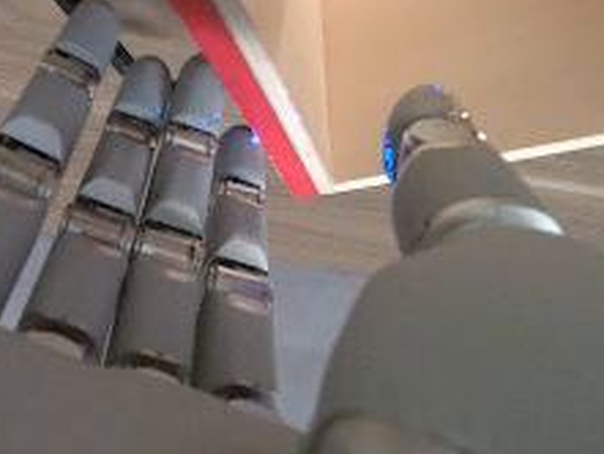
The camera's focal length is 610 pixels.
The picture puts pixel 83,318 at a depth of 10.1 cm.
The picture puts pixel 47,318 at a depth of 10.0 cm.
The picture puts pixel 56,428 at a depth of 6.1 cm.
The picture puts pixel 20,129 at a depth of 10.6 cm.
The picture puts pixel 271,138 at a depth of 18.5 cm.
